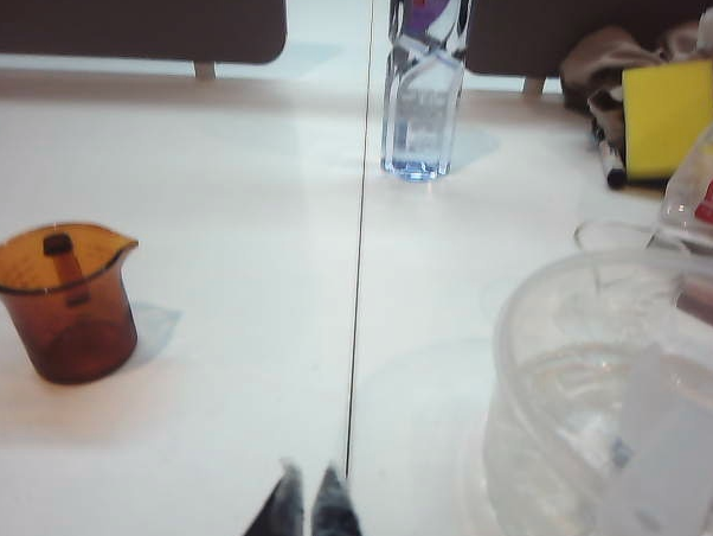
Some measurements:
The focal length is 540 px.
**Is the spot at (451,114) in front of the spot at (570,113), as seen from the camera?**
Yes.

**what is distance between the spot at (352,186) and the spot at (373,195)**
Approximately 2.2 centimeters.

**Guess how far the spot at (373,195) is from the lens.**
Approximately 43.5 centimeters.

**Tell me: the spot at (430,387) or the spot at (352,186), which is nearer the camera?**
The spot at (430,387).

